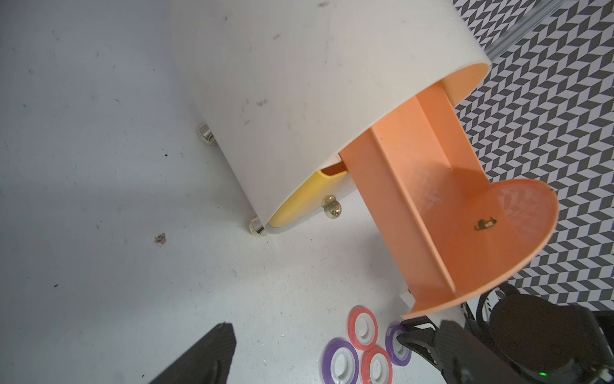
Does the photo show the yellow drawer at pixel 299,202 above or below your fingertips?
above
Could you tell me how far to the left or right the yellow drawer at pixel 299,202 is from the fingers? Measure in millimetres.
14 left
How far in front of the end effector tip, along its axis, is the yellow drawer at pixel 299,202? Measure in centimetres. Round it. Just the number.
8
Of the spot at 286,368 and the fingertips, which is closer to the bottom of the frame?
the spot at 286,368
